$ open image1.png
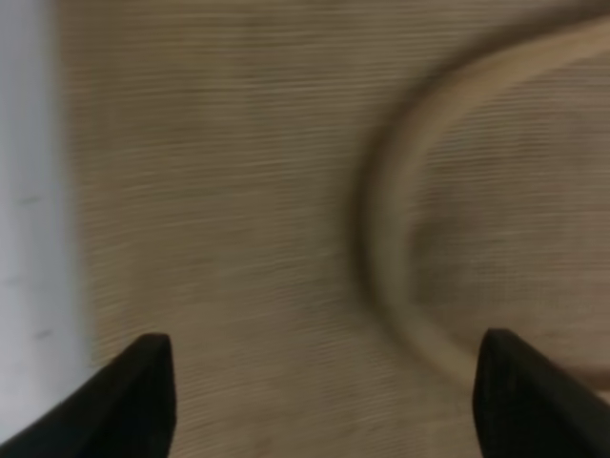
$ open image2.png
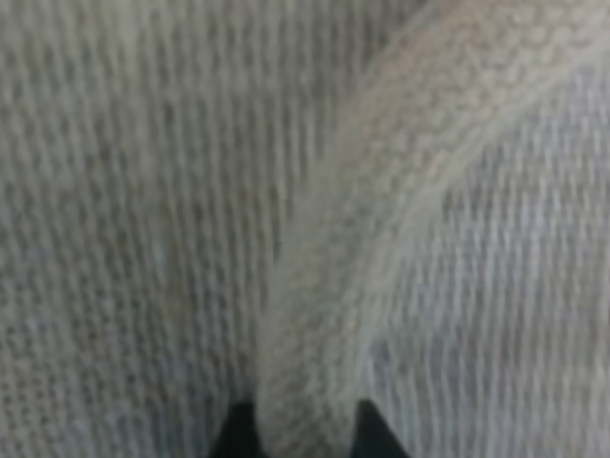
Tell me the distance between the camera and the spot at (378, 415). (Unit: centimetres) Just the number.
11.5
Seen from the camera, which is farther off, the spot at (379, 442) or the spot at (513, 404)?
spot at (513, 404)
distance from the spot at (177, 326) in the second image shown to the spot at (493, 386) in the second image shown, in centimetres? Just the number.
5.1
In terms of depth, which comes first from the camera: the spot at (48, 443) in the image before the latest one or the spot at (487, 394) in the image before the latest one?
spot at (48, 443) in the image before the latest one
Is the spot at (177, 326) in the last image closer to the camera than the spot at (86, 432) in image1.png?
No.
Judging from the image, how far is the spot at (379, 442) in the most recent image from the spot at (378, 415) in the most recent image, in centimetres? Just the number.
1.1
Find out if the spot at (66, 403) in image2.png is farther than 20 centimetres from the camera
No.
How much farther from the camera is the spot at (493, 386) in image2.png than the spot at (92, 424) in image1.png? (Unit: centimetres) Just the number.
3.9
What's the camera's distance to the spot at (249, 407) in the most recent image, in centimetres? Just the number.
11.6
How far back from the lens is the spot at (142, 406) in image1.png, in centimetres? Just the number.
10.3
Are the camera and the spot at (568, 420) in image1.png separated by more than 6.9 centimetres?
Yes.
